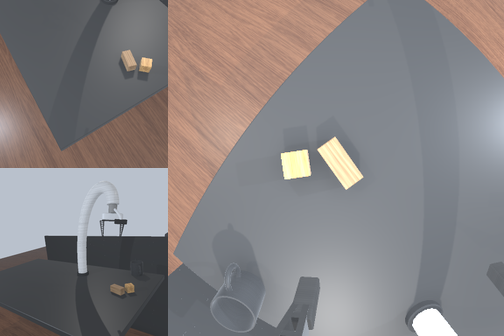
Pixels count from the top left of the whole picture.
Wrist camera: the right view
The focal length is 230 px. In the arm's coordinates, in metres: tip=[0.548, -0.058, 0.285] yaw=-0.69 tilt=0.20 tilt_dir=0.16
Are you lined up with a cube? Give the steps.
Cube: pixel (296, 164)
Spot straight below the gripper: (344, 189)
Error right in the image ≈ -0.078 m
Error up in the image ≈ 0.044 m
Image right, in the arm's axes = (cos(yaw), sin(yaw)) = (cos(-0.69), sin(-0.69)) = (0.771, -0.637)
Image up, in the arm's axes = (-sin(yaw), cos(yaw)) = (0.637, 0.771)
Move = error right * image right + error up * image up = -0.078 * (0.771, -0.637) + 0.044 * (0.637, 0.771) = (-0.032, 0.084) m
New position = tip + move = (0.548, -0.058) + (-0.032, 0.084) = (0.516, 0.026) m
Distance to move = sqrt((-0.032)^2 + 0.084^2) = 0.090 m
Lined up (within 0.02 m)? 0.090 >= 0.02, so no
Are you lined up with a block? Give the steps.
Block: pixel (339, 162)
Spot straight below the gripper: (344, 189)
Error right in the image ≈ -0.011 m
Error up in the image ≈ 0.047 m
Image right, in the arm's axes = (cos(yaw), sin(yaw)) = (cos(-0.69), sin(-0.69)) = (0.771, -0.637)
Image up, in the arm's axes = (-sin(yaw), cos(yaw)) = (0.637, 0.771)
Move = error right * image right + error up * image up = -0.011 * (0.771, -0.637) + 0.047 * (0.637, 0.771) = (0.021, 0.043) m
New position = tip + move = (0.548, -0.058) + (0.021, 0.043) = (0.569, -0.015) m
Distance to move = sqrt(0.021^2 + 0.043^2) = 0.048 m
Lined up (within 0.02 m)? 0.048 >= 0.02, so no
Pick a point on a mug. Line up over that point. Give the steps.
Mug: pixel (240, 291)
Spot straight below the gripper: (344, 189)
Error right in the image ≈ -0.182 m
Error up in the image ≈ -0.163 m
Image right, in the arm's axes = (cos(yaw), sin(yaw)) = (cos(-0.69), sin(-0.69)) = (0.771, -0.637)
Image up, in the arm's axes = (-sin(yaw), cos(yaw)) = (0.637, 0.771)
Move = error right * image right + error up * image up = -0.182 * (0.771, -0.637) + (-0.163) * (0.637, 0.771) = (-0.244, -0.010) m
New position = tip + move = (0.548, -0.058) + (-0.244, -0.010) = (0.304, -0.068) m
Distance to move = sqrt((-0.244)^2 + (-0.010)^2) = 0.244 m
Lined up already (within 0.02 m)? 0.244 >= 0.02, so no
